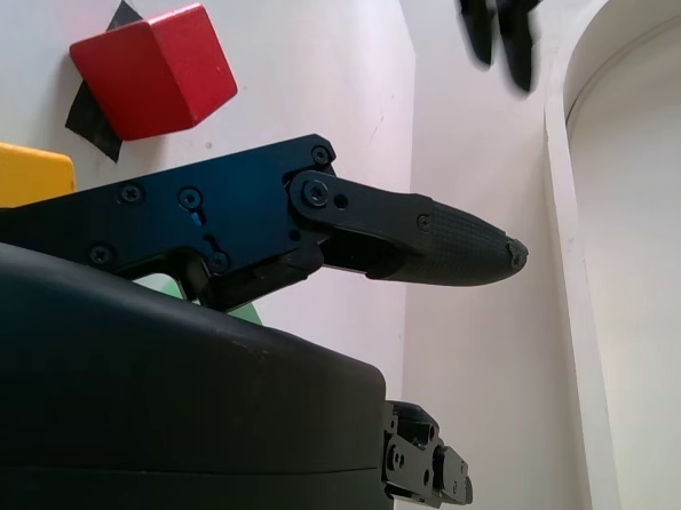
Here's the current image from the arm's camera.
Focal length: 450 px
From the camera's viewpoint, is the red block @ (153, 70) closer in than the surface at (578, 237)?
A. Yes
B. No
A
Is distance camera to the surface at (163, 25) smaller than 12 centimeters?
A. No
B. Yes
A
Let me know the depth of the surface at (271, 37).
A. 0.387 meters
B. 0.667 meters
A
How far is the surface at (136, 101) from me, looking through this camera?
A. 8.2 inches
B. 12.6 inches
A
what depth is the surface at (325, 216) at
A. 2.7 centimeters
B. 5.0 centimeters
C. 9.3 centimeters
C
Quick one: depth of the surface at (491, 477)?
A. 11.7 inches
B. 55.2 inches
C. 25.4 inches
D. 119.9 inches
C
